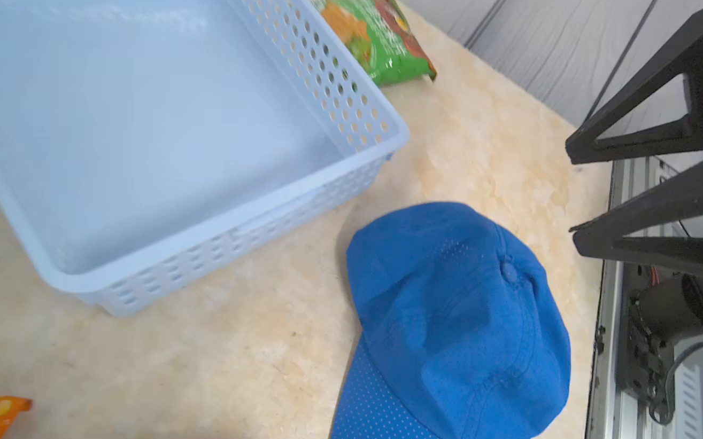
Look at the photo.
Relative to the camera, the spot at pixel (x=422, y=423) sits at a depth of 23.8 centimeters.
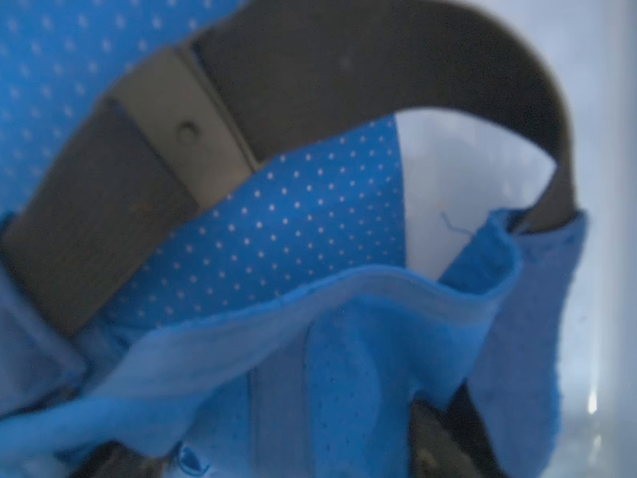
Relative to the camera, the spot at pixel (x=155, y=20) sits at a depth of 6.2 centimeters.
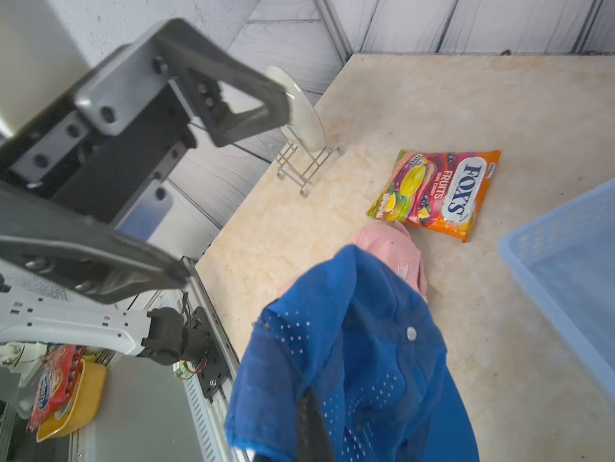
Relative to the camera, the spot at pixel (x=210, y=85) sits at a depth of 15.2 centimeters.
